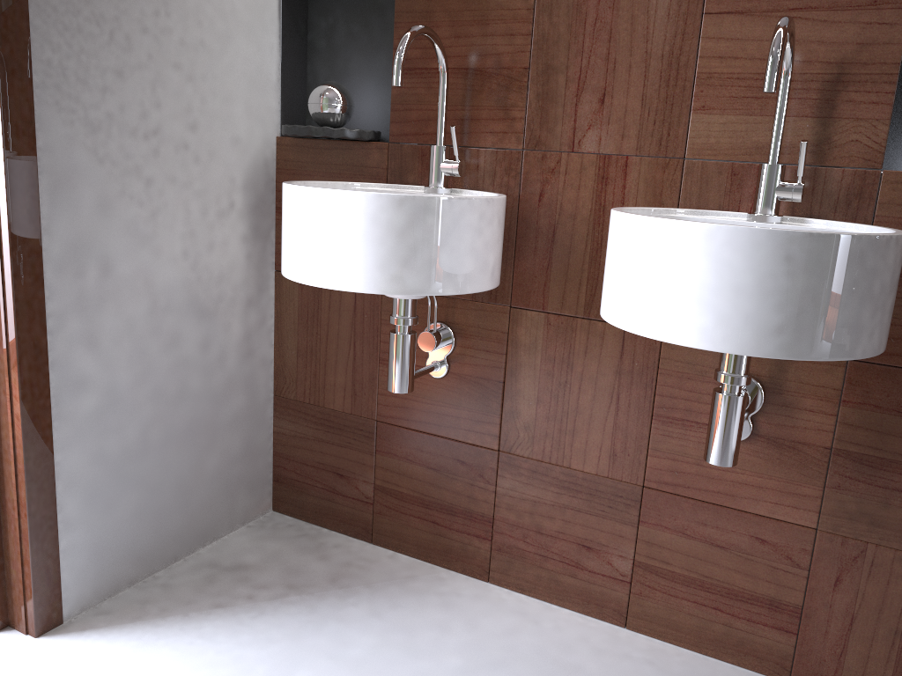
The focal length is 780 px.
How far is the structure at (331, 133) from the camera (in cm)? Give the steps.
Edges: (281, 130), (381, 135)
Physical size ≈ 22.6 cm
Size in the image = √((381 − 281)² + (135 − 130)²) = 100 px
Depth = focal length × physical size / size in the image = 780 × 22.6 / 100 = 176.3 cm
